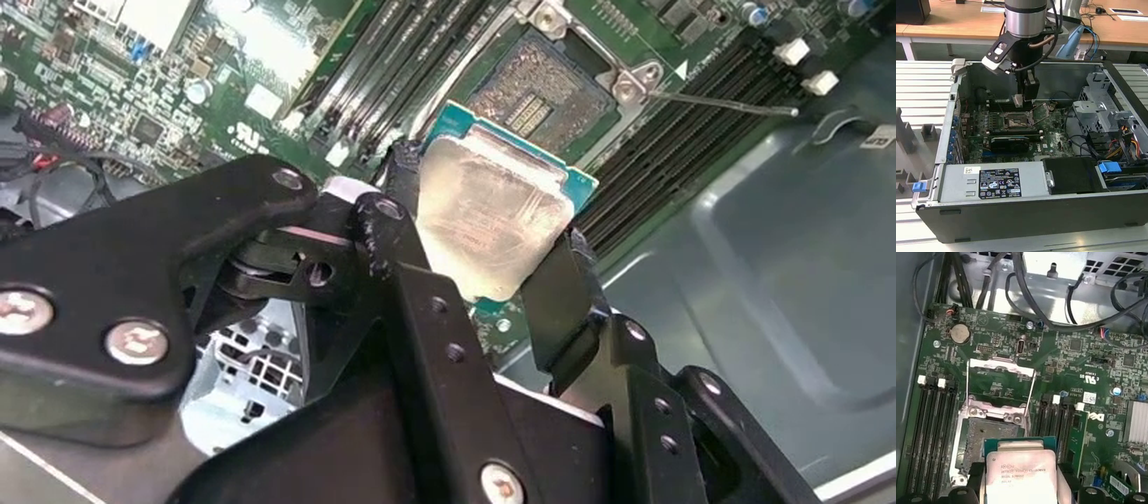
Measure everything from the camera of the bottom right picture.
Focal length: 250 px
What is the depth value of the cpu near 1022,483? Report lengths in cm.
15.4
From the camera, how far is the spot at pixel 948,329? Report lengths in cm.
25.8
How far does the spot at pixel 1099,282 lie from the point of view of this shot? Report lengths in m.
0.290
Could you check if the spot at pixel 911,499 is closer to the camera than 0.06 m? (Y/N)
N
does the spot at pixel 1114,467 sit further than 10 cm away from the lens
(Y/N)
Y
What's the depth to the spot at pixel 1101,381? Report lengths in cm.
27.0
